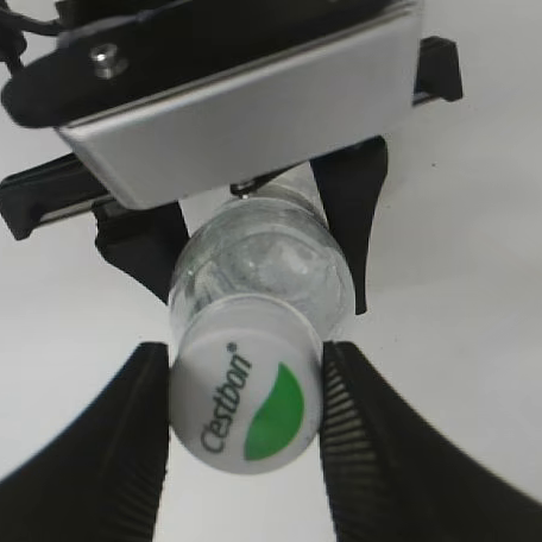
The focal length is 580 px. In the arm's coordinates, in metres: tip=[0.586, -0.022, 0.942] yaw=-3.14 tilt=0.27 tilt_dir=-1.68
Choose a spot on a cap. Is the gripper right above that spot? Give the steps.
Cap: at (244, 402)
Going straight down, the gripper lands at: (247, 386)
Offset right in the picture ~ -0.001 m
Offset up in the picture ~ -0.002 m
Picture right, in the arm's axes = (cos(yaw), sin(yaw)) = (cos(-3.14), sin(-3.14)) = (-1.000, -0.002)
Picture up, in the arm's axes = (-sin(yaw), cos(yaw)) = (0.002, -1.000)
Move = offset right * picture right + offset up * picture up = -0.001 * (-1.000, -0.002) + (-0.002) * (0.002, -1.000) = (0.001, 0.002) m
New position = tip + move = (0.586, -0.022) + (0.001, 0.002) = (0.587, -0.020) m
Distance to move = sqrt(0.001**2 + 0.002**2) = 0.002 m
Lined up (within 0.02 m)? 0.002 < 0.02, so yes
